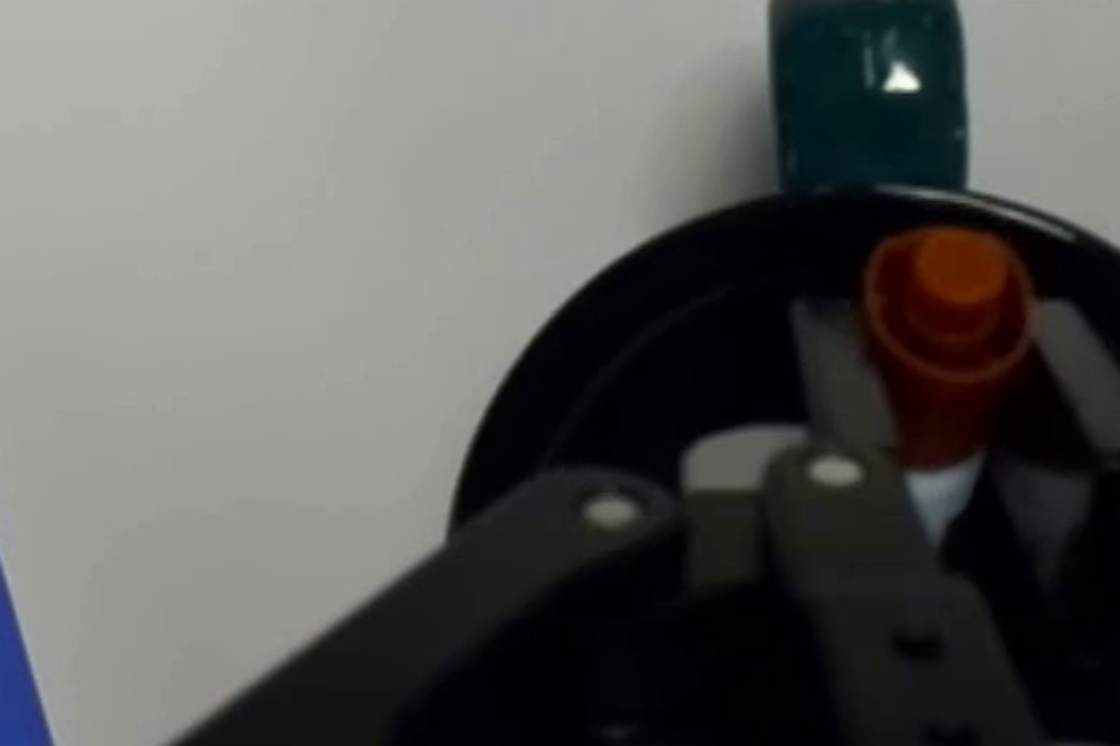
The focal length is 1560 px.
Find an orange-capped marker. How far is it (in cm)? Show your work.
Position in the image: (940, 282)
Opposite edges: (925, 229), (986, 444)
Span in pixels = sqrt((986 - 925)^2 + (444 - 229)^2) = 223 px
Physical span ≈ 2.3 cm
Depth = focal length * physical span / span in pixels = 1560 * 2.3 / 223 = 16.1 cm
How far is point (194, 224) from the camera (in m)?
0.28
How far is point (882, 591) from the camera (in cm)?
10.4
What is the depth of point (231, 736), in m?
0.10
